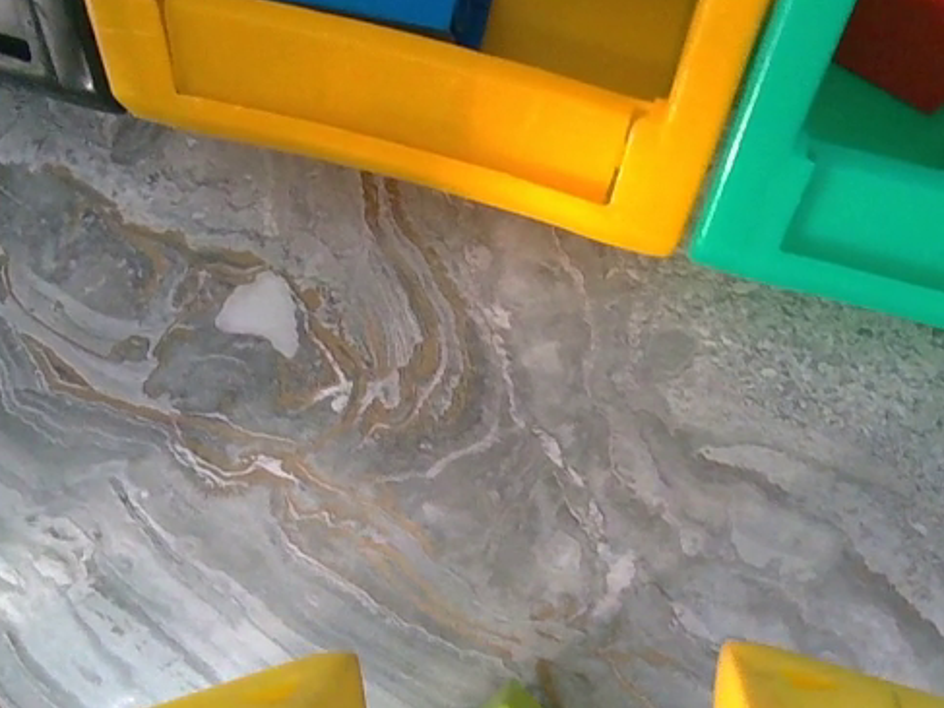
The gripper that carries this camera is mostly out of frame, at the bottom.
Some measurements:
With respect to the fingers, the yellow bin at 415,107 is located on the left.
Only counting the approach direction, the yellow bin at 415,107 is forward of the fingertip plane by 83mm.
